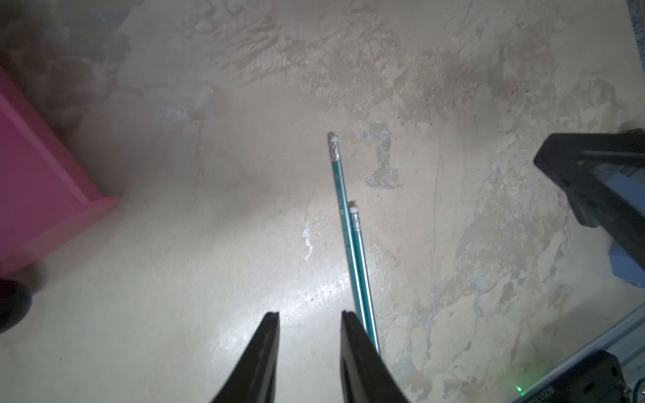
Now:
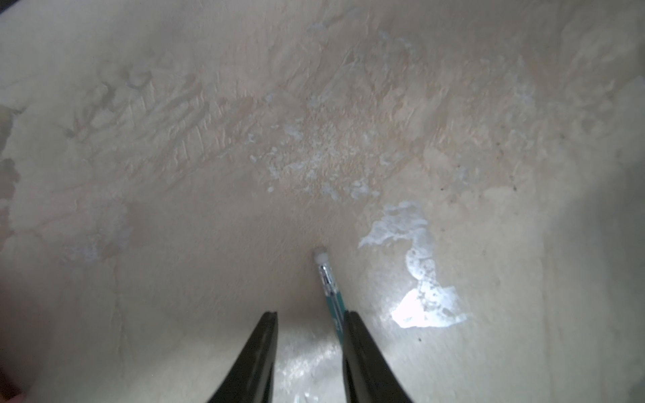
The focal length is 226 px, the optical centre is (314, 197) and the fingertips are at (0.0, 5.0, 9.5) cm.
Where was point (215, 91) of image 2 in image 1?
[283, 31]
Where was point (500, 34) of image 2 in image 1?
[434, 45]
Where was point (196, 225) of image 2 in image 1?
[260, 110]
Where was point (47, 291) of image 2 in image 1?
[144, 135]
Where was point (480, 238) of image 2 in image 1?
[412, 146]
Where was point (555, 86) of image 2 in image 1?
[453, 78]
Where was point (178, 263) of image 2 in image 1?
[245, 131]
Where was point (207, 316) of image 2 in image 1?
[259, 168]
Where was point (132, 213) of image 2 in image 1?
[217, 93]
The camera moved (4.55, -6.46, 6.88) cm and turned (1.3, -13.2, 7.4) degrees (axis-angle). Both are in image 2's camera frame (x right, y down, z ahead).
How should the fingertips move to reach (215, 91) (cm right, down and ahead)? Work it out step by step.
Same point in image 1: (283, 31)
Lens distortion: small
With the camera's turn undone = (283, 31) rotated by (-1.3, 13.2, -7.4) degrees = (315, 43)
Parallax in x = 315 - 215 = 100 px
Pixels from centre = 315 - 314 = 1 px
Depth = (focal length * move right - pixels from centre * move ahead) / parallax = (226 * 4.55 - 1 * 6.88) / 100 = (1028.3 - 6.88) / 100 = 1021.42 / 100 = 10.2 cm
Right of the camera ≈ -4.5 cm
Down from the camera ≈ -4.5 cm
Offset = (right, down, depth) - fingertips = (-4.5, -4.5, 10.2) - (0.0, 5.0, 9.5) = (-4.5, -9.5, 0.7) cm
Between the fingers? no
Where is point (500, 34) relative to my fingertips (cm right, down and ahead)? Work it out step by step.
Same point in image 1: (434, 45)
Lens distortion: small, but non-square pixels can throw off triangulation
Estimated depth ≈ 9.4 cm
Right of the camera ≈ 7.8 cm
Down from the camera ≈ -6.4 cm
Offset = (right, down, depth) - fingertips = (7.8, -6.4, 9.4) - (0.0, 5.0, 9.5) = (7.8, -11.4, -0.1) cm
Between the fingers? no
